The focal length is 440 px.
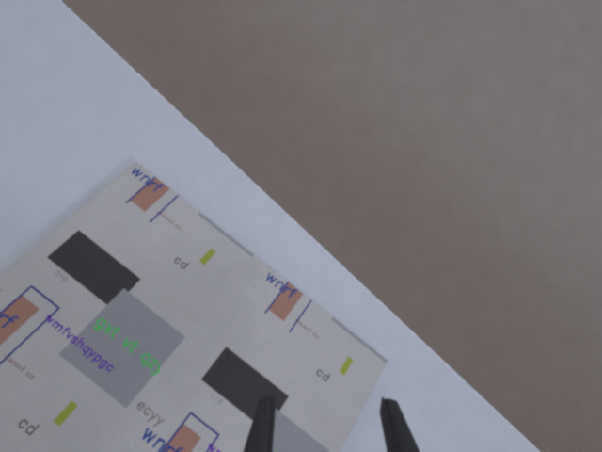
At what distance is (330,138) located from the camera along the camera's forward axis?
2.373 feet

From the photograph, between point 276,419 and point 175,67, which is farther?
point 175,67

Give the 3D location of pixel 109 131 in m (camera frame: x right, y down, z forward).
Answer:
(-0.105, -0.052, 0.241)

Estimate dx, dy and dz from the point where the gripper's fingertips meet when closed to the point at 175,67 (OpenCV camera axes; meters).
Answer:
(-0.260, -0.373, 0.745)

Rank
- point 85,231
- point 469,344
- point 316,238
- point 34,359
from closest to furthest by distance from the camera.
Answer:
1. point 34,359
2. point 85,231
3. point 469,344
4. point 316,238

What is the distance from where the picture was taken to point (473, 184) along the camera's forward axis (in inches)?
23.58

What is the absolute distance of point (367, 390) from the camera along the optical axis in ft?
0.710

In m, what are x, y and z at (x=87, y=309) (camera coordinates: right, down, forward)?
(-0.094, 0.036, 0.192)

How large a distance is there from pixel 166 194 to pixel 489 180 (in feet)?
1.566

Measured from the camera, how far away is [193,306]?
20.7 centimetres

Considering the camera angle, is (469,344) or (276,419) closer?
(276,419)

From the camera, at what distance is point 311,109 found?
0.708m

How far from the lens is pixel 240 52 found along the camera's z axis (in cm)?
73.0

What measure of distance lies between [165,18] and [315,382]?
788 millimetres

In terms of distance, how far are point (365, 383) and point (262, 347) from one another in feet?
0.179

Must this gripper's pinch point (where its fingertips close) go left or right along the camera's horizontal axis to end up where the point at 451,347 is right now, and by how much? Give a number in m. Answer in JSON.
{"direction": "right", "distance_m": 0.294}

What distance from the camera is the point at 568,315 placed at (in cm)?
63.9

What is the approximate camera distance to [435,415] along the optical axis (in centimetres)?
23.2

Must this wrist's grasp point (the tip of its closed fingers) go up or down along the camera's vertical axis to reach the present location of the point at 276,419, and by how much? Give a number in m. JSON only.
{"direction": "down", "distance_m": 0.033}

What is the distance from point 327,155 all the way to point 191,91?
344 millimetres

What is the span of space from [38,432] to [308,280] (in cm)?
13.7

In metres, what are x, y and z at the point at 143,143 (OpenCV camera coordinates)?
(-0.088, -0.046, 0.244)

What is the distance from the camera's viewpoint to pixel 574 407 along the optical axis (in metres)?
0.759

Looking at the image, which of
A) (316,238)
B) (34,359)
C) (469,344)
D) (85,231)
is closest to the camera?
(34,359)

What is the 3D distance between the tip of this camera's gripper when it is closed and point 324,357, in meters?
0.082

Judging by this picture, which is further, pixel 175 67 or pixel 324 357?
pixel 175 67

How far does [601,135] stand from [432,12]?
222mm
